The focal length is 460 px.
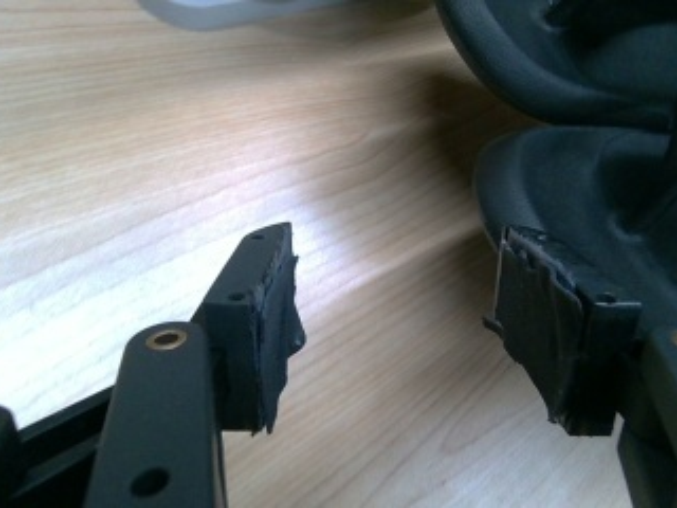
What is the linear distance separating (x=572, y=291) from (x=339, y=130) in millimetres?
149

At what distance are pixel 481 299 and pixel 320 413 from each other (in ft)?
0.293

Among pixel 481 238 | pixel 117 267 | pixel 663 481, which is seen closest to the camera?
pixel 663 481

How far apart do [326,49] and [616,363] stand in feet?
0.647

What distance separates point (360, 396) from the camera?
16.4 cm

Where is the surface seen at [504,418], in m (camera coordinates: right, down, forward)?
(0.067, 0.066, 0.183)

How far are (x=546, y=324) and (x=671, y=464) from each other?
2.8cm

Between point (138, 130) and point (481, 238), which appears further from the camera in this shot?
point (481, 238)

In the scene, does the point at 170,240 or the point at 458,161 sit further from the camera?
the point at 458,161

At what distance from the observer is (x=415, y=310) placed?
186 mm

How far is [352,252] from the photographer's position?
18.5 centimetres

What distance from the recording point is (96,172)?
0.159 metres

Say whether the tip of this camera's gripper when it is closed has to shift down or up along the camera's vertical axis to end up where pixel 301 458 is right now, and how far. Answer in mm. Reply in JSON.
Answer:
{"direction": "down", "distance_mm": 60}

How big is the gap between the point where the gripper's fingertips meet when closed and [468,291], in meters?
0.099

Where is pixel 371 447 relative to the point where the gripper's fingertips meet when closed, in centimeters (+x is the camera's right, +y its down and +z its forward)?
(-0.2, 6.1, 4.6)

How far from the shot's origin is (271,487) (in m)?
0.142

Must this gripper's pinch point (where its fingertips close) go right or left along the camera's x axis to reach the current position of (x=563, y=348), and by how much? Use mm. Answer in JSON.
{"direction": "right", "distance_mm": 26}

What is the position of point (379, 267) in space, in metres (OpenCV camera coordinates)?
(0.017, 0.006, 0.187)

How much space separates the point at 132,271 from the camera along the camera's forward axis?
0.495 feet

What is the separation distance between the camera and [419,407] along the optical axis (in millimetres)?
171

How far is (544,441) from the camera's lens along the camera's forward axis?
0.610 feet

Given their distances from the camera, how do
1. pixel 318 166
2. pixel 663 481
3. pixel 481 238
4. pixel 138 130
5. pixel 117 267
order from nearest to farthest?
pixel 663 481, pixel 117 267, pixel 138 130, pixel 318 166, pixel 481 238

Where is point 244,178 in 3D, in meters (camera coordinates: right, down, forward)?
(-0.037, -0.029, 0.179)

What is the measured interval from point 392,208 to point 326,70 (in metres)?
0.075

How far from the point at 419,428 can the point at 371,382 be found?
25 millimetres

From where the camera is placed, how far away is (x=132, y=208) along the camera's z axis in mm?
159

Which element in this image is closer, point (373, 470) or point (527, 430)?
point (373, 470)
